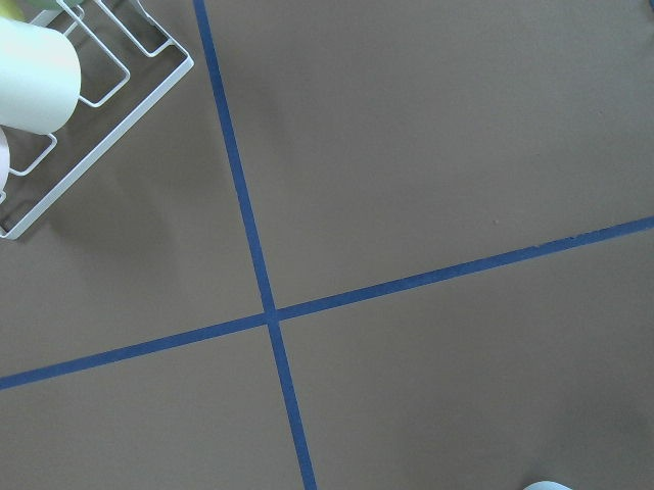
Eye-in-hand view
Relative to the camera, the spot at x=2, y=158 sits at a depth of 32.8 cm.
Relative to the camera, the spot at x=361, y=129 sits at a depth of 42.1 cm.
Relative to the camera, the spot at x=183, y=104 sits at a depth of 42.7 cm.
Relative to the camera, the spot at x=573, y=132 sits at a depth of 41.6 cm.
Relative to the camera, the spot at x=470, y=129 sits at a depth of 41.9 cm.
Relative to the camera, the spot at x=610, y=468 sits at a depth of 38.6 cm.
